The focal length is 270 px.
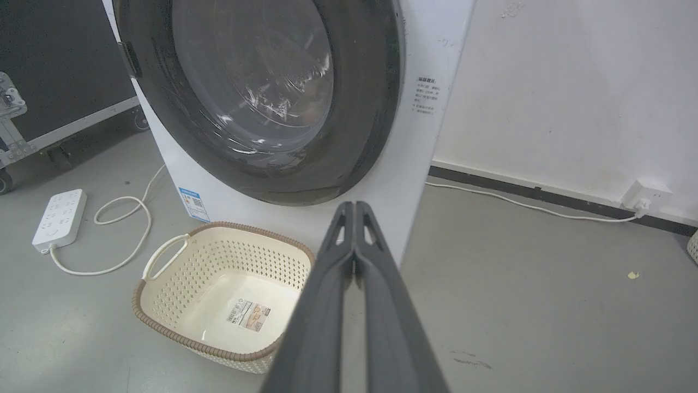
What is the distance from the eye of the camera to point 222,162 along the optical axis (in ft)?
1.697

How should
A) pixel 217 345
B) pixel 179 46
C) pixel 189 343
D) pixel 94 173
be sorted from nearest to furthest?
pixel 189 343 < pixel 179 46 < pixel 217 345 < pixel 94 173

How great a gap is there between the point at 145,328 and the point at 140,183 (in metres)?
0.589

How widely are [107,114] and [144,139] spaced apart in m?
0.174

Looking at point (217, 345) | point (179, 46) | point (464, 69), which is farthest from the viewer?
point (464, 69)

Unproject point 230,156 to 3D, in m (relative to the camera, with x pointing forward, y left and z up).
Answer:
(0.505, 0.221, 0.072)

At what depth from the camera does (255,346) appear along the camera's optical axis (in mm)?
538

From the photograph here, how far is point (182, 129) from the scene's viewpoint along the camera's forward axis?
51.1cm

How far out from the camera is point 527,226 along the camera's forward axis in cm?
84.1

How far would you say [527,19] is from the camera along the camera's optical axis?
0.667 metres

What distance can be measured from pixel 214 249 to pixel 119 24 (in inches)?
18.16

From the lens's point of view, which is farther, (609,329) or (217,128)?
(609,329)

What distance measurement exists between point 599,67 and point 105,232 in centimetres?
145.3

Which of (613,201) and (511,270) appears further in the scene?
(613,201)

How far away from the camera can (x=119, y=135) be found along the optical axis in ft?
3.973

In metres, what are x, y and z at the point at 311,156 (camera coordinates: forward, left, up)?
(0.432, 0.058, 0.061)

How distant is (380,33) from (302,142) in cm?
24.2

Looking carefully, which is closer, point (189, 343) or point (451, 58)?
point (451, 58)

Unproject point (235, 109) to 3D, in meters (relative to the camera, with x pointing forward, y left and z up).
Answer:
(0.530, 0.223, 0.171)

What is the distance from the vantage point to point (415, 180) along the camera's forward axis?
1.422 feet

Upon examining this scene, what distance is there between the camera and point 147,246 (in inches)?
28.53

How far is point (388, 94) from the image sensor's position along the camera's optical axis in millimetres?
315

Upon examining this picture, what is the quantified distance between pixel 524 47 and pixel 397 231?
636 millimetres
